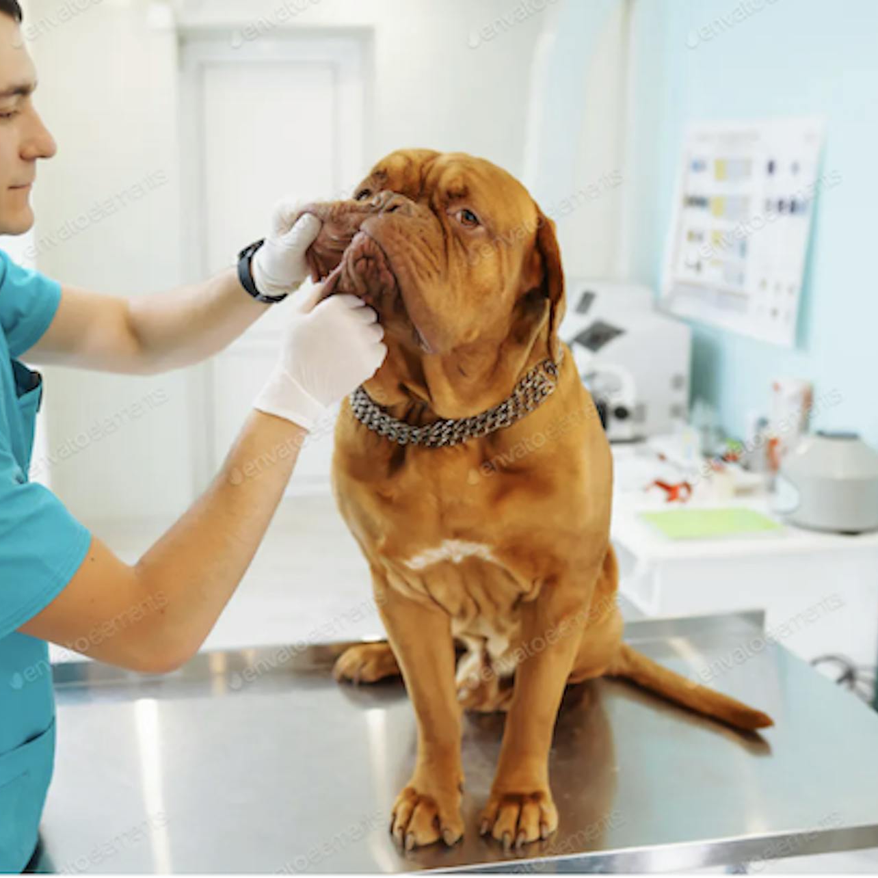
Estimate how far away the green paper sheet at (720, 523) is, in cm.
280.1
